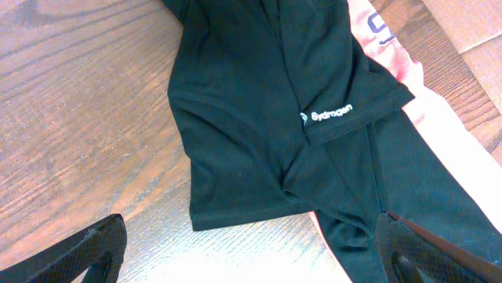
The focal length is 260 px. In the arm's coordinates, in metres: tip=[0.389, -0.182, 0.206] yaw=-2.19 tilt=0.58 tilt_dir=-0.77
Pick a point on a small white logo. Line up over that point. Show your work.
Small white logo: pixel (318, 117)
Going straight down, the gripper lands at: (231, 195)
Gap right in the picture: about 0.099 m
Gap up in the picture: about 0.092 m
Picture right, in the arm's axes = (cos(yaw), sin(yaw)) = (cos(-2.19), sin(-2.19)) = (-0.580, -0.814)
Picture up, in the arm's axes = (-sin(yaw), cos(yaw)) = (0.814, -0.580)
Move = gap right * picture right + gap up * picture up = 0.099 * (-0.580, -0.814) + 0.092 * (0.814, -0.580) = (0.017, -0.134) m
Target = tip + move = (0.389, -0.182) + (0.017, -0.134) = (0.406, -0.316) m
Distance to move = sqrt(0.017^2 + (-0.134)^2) = 0.135 m
Lined up already (within 0.02 m)? 0.135 >= 0.02, so no
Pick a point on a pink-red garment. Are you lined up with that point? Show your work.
Pink-red garment: pixel (474, 169)
Going straight down, the gripper lands at: (231, 195)
Gap right in the picture: about 0.320 m
Gap up in the picture: about 0.034 m
Picture right, in the arm's axes = (cos(yaw), sin(yaw)) = (cos(-2.19), sin(-2.19)) = (-0.580, -0.814)
Picture up, in the arm's axes = (-sin(yaw), cos(yaw)) = (0.814, -0.580)
Move = gap right * picture right + gap up * picture up = 0.320 * (-0.580, -0.814) + 0.034 * (0.814, -0.580) = (-0.158, -0.280) m
Target = tip + move = (0.389, -0.182) + (-0.158, -0.280) = (0.231, -0.462) m
Distance to move = sqrt((-0.158)^2 + (-0.280)^2) = 0.322 m
Lined up (within 0.02 m)? 0.322 >= 0.02, so no
